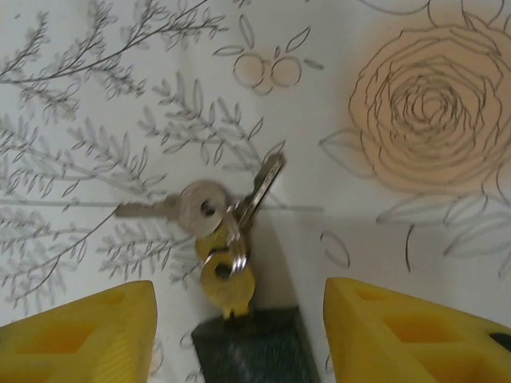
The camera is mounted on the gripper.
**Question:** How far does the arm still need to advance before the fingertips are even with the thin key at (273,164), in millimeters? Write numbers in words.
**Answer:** twenty-three millimetres

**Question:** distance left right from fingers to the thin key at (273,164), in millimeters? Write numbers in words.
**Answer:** ten millimetres to the right

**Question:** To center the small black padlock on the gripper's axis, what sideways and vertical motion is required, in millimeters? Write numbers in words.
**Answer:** six millimetres to the right, then fifteen millimetres down

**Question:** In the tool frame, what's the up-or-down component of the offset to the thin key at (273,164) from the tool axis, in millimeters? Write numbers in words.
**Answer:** twenty-six millimetres up

